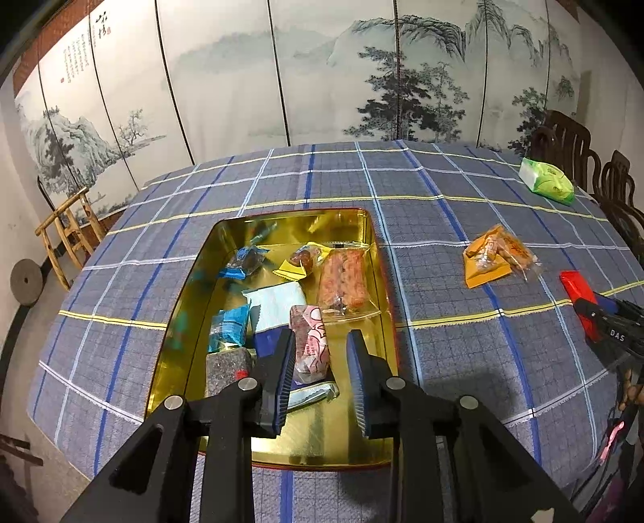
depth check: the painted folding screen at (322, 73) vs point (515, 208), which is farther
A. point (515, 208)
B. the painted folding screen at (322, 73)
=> B
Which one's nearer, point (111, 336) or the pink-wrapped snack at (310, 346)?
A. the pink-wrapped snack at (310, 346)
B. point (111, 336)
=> A
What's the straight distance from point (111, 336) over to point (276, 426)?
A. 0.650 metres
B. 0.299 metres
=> B
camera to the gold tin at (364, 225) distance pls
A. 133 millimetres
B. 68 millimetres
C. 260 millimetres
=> C
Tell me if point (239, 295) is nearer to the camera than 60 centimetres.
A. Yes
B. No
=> A
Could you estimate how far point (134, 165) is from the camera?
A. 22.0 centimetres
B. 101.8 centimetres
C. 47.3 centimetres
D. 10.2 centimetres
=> B
